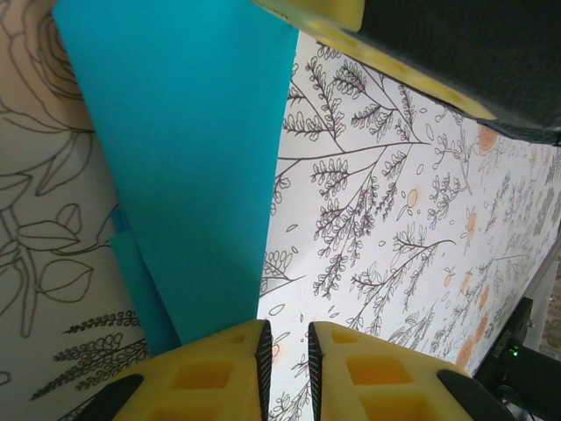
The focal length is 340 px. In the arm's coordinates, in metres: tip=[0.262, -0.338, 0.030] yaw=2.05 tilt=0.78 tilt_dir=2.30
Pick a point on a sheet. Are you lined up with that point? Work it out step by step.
Sheet: pixel (470, 231)
Where the gripper would land if lowered vertically: (255, 314)
Error right in the image: about 0.181 m
Error up in the image: about -0.020 m, ignoring height (the point only appears above the landing spot because of the viewpoint)
Image right, in the arm's axes = (cos(yaw), sin(yaw)) = (cos(2.05), sin(2.05)) = (-0.461, 0.887)
Image up, in the arm's axes = (-sin(yaw), cos(yaw)) = (-0.887, -0.461)
Move = error right * image right + error up * image up = 0.181 * (-0.461, 0.887) + (-0.020) * (-0.887, -0.461) = (-0.066, 0.170) m
Target = tip + move = (0.262, -0.338) + (-0.066, 0.170) = (0.196, -0.168) m
Distance to move = sqrt((-0.066)^2 + 0.170^2) = 0.182 m
Lined up (within 0.02 m)? 0.182 >= 0.02, so no
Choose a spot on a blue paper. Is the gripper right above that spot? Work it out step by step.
Blue paper: pixel (184, 78)
Where the gripper would land if lowered vertically: (255, 314)
Error right in the image: about -0.019 m
Error up in the image: about 0.066 m
Image right, in the arm's axes = (cos(yaw), sin(yaw)) = (cos(2.05), sin(2.05)) = (-0.461, 0.887)
Image up, in the arm's axes = (-sin(yaw), cos(yaw)) = (-0.887, -0.461)
Move = error right * image right + error up * image up = -0.019 * (-0.461, 0.887) + 0.066 * (-0.887, -0.461) = (-0.050, -0.047) m
Target = tip + move = (0.262, -0.338) + (-0.050, -0.047) = (0.212, -0.385) m
Distance to move = sqrt((-0.050)^2 + (-0.047)^2) = 0.069 m
Lined up (within 0.02 m)? 0.069 >= 0.02, so no
